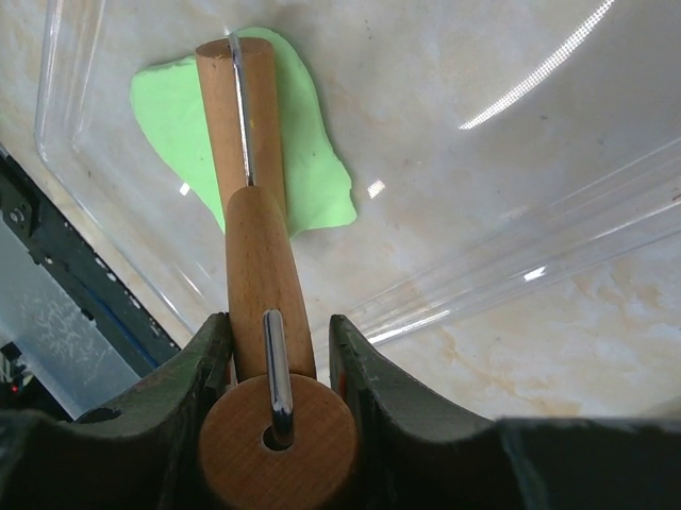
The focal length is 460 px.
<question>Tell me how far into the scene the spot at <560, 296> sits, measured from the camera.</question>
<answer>188 millimeters.</answer>
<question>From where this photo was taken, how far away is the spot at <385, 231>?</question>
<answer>215 millimeters.</answer>
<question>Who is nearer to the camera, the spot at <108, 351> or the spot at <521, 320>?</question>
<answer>The spot at <521, 320>.</answer>
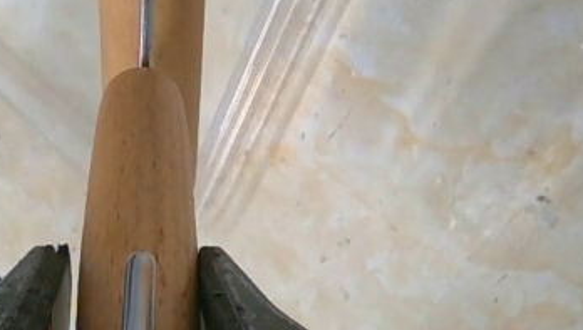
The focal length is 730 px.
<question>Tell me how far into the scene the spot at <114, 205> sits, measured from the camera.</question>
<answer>134 millimeters.</answer>
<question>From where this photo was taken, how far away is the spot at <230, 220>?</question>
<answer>357 millimeters.</answer>
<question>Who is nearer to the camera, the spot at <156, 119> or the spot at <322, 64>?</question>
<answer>The spot at <156, 119>.</answer>
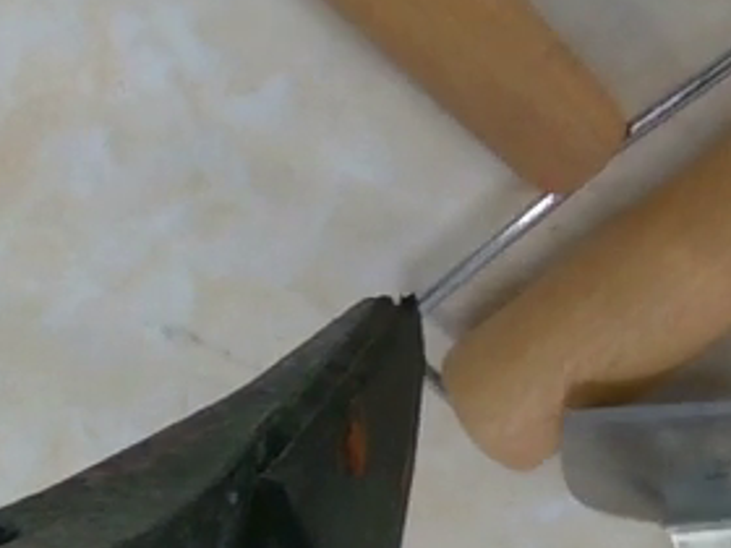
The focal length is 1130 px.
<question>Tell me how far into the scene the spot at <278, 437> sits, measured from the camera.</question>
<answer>103 millimeters.</answer>
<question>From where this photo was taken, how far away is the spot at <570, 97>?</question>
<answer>188 millimeters.</answer>
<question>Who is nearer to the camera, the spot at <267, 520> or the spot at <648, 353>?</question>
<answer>The spot at <267, 520>.</answer>
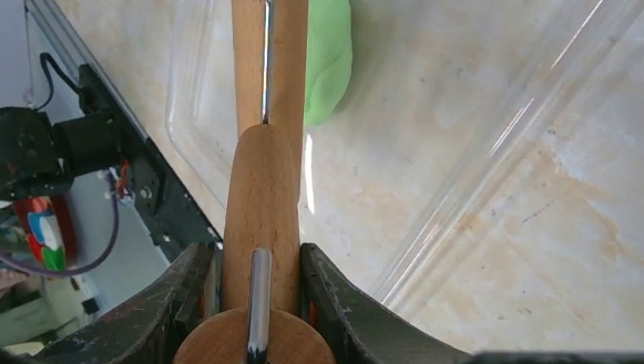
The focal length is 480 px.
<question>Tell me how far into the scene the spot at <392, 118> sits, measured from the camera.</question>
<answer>256 millimeters.</answer>
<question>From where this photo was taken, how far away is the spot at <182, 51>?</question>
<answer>386 millimeters.</answer>
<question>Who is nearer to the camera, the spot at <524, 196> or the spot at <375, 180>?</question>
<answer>The spot at <524, 196>.</answer>
